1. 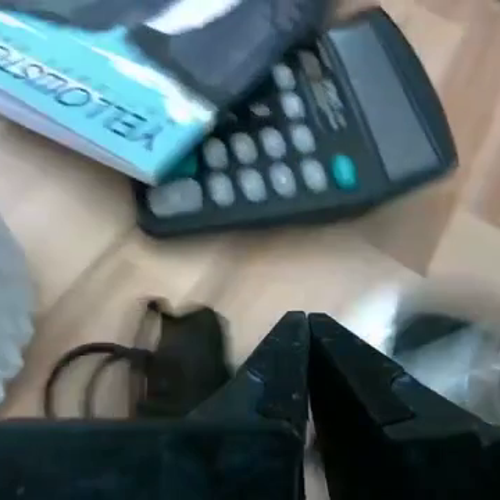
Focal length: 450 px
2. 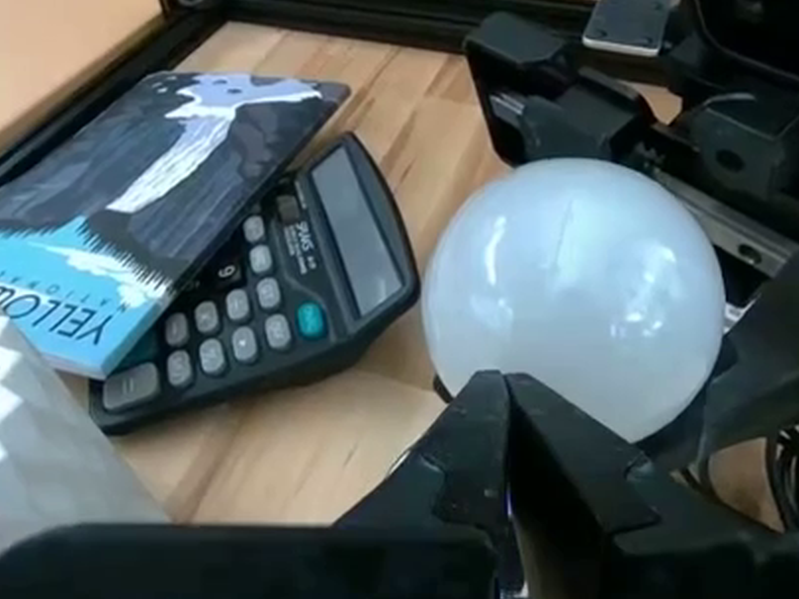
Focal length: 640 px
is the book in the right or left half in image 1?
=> Left.
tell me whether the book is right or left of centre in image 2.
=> Left.
